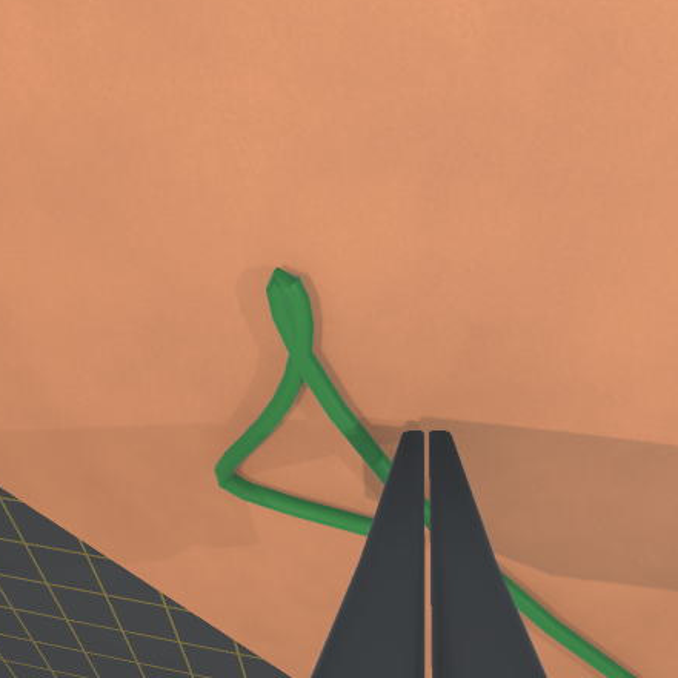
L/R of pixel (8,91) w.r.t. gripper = left
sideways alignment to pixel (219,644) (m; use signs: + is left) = 0.072
